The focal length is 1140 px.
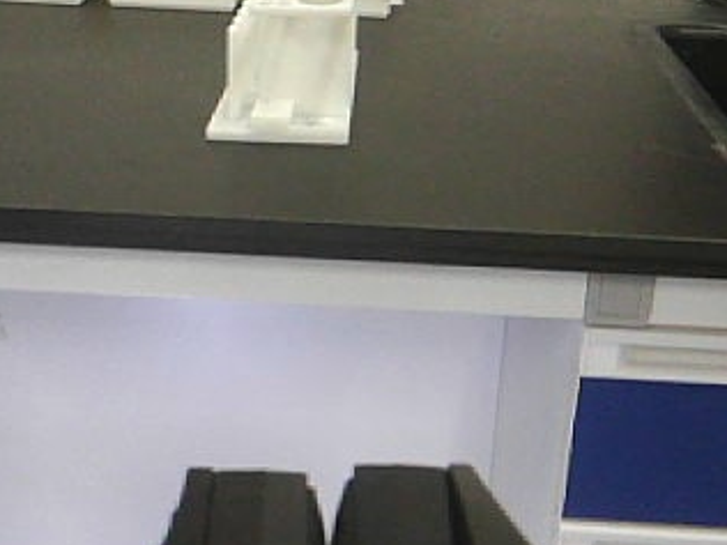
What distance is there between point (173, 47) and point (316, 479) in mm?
460

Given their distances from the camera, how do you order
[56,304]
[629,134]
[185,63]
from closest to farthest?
[629,134] < [185,63] < [56,304]

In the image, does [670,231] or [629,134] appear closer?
[670,231]

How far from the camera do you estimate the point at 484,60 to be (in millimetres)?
1001

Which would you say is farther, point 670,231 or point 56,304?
point 56,304

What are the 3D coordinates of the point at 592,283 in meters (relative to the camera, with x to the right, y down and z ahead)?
(0.135, 0.007, 0.679)

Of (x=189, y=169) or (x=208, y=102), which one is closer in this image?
(x=189, y=169)

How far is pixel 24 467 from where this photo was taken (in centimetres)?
118.2

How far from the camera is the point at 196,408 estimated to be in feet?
3.756

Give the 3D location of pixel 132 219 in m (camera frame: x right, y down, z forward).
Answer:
(-0.136, -0.031, 0.662)

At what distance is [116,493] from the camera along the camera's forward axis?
1.191m

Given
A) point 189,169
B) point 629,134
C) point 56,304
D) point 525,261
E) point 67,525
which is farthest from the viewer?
point 67,525

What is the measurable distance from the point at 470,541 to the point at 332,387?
1.031m

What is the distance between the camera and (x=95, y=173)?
28.13 inches

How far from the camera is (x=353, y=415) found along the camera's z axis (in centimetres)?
114.0

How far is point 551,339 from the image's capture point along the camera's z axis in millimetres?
821

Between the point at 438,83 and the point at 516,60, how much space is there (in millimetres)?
111

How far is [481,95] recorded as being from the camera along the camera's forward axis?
35.69 inches

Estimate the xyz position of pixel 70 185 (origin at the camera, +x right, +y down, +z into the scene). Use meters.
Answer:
(-0.181, -0.054, 0.697)

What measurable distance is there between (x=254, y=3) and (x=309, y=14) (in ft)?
0.127

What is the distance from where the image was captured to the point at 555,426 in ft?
2.558

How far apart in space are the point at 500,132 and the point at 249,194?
8.46 inches

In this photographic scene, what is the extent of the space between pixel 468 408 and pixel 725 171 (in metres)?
0.443
